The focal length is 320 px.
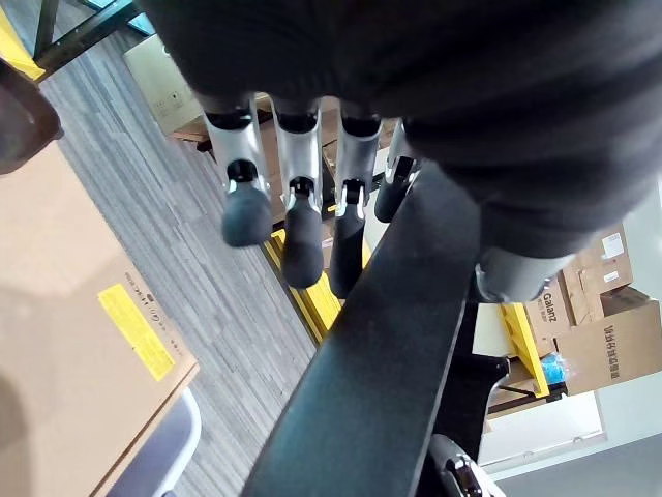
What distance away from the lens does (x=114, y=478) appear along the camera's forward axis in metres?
0.263

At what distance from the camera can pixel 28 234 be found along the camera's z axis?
26.8 centimetres

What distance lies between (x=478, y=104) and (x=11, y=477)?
0.327m

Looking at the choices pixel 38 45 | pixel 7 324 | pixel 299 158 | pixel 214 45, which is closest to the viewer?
pixel 214 45

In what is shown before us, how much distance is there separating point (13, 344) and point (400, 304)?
28.8 cm

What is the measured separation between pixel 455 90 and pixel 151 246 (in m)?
1.260

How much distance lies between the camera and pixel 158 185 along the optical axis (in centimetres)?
129.1

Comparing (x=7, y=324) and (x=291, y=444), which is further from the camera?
(x=7, y=324)

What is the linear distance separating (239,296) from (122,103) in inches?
35.91

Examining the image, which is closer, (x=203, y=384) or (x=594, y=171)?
(x=594, y=171)

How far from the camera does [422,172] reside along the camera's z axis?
0.561 ft

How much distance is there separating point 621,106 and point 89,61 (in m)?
1.640

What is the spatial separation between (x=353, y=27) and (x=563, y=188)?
2.70 inches

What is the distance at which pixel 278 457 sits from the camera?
0.271 feet

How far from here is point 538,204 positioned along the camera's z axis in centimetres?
9.4

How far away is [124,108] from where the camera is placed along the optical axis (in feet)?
4.167

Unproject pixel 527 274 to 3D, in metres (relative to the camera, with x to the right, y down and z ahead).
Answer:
(0.065, 0.003, 0.111)

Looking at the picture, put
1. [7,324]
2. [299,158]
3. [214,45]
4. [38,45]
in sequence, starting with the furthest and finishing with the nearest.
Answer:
[38,45], [7,324], [299,158], [214,45]

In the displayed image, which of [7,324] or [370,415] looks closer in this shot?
[370,415]

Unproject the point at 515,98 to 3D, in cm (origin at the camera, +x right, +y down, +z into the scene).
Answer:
(4.1, -3.8, 7.3)

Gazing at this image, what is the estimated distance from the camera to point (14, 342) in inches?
9.18

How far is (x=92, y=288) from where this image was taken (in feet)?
1.010

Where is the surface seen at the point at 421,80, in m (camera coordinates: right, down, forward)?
(0.021, -0.046, 0.079)
